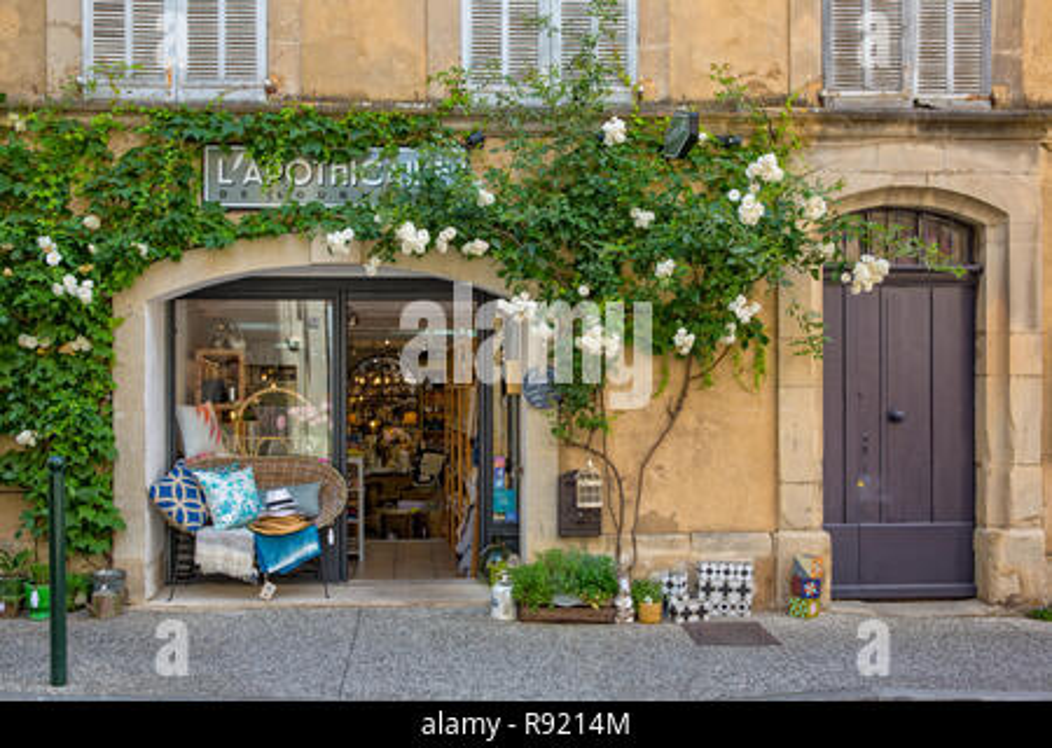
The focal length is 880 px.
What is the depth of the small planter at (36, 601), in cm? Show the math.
Edges: (38, 583), (38, 620)
Actual span ≈ 24.5 cm
Span in pixels = 620 − 583 = 37 px
Distance = focal length × actual span / span in pixels = 880 × 24.5 / 37 = 582.7 cm
